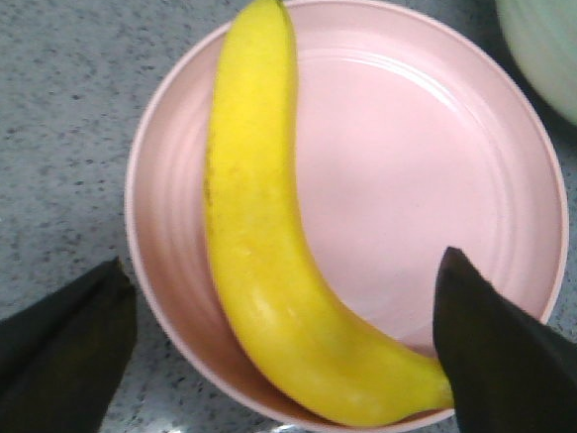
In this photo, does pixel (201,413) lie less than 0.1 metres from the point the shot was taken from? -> no
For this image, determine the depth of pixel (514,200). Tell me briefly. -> Pixel (514,200) sits about 0.238 metres away.
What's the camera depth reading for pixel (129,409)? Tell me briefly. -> I'd say 0.204 metres.
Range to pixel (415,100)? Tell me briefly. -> Estimated at 0.246 metres.
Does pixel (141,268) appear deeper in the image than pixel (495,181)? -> no
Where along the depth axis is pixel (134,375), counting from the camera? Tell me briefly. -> Close to 0.207 metres.
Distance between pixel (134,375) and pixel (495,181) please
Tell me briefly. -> About 0.189 metres apart.
